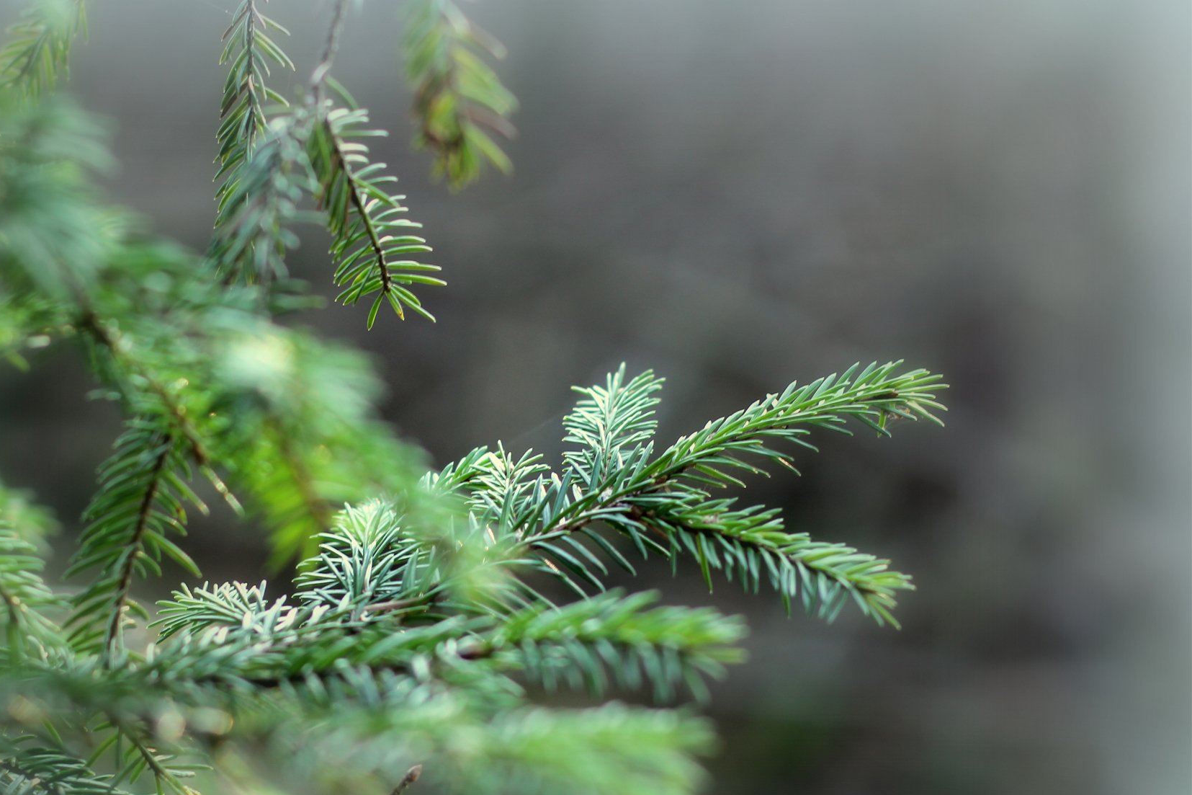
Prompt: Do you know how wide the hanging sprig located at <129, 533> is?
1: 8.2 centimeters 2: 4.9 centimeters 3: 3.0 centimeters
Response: 3

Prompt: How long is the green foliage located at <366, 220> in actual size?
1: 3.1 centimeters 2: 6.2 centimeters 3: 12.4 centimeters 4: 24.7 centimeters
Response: 2

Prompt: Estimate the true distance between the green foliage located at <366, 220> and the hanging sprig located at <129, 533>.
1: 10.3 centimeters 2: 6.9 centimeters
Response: 1

